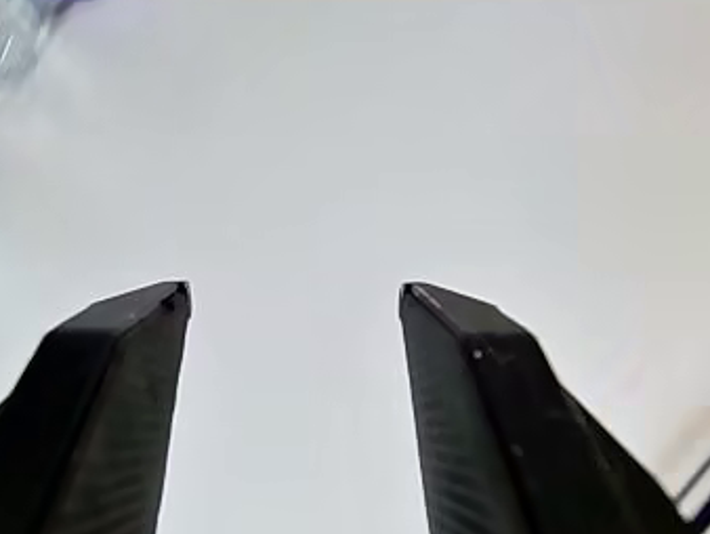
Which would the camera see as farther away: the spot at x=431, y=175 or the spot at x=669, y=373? The spot at x=431, y=175, by depth.
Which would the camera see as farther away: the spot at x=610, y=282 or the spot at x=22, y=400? The spot at x=610, y=282, by depth.
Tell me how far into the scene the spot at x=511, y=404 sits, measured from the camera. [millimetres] It's roughly 66 mm from the lens.
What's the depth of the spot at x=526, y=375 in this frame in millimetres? About 69 mm from the camera.
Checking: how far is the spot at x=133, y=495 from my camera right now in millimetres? About 72 mm from the camera.
